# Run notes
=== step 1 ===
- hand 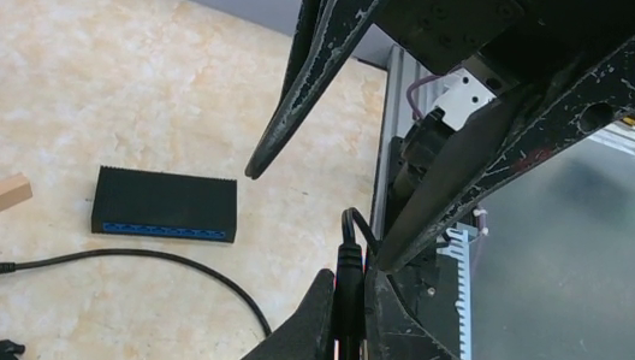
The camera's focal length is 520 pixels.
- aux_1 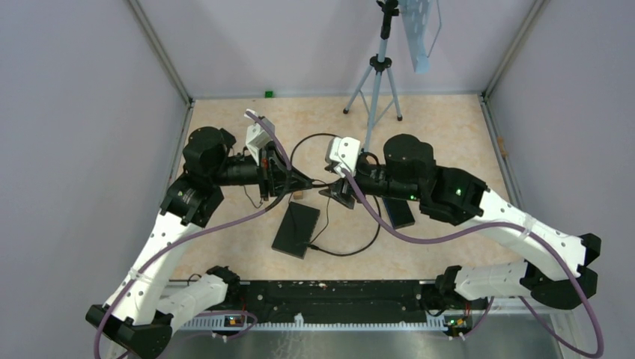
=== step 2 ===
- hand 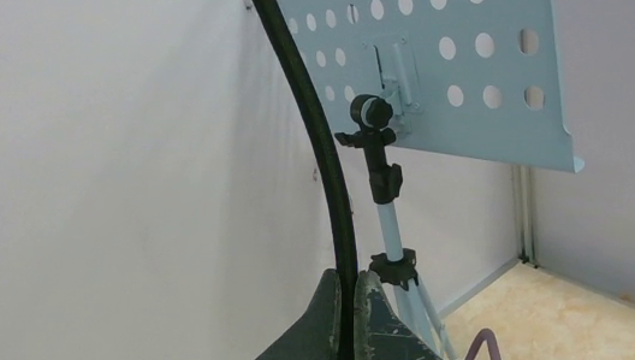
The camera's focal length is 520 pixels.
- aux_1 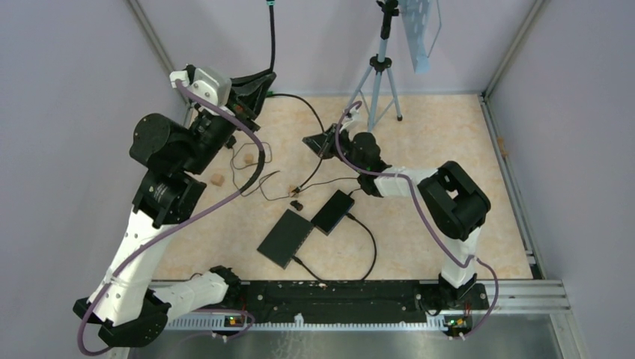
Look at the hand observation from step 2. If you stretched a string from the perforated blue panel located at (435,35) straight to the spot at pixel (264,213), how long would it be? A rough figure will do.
15 in
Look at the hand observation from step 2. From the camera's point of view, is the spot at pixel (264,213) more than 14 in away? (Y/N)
Y
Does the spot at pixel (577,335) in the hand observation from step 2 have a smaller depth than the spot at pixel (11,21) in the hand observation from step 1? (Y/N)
N
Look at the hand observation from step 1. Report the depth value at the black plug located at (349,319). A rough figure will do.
5 in
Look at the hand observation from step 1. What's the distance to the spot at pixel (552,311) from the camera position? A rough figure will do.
25 in
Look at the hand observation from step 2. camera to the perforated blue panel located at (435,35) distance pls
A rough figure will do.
18 in
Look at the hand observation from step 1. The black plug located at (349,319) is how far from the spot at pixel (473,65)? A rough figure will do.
5 in
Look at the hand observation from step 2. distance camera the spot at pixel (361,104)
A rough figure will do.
20 in
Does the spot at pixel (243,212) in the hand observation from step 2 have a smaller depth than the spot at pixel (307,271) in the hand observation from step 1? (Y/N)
N
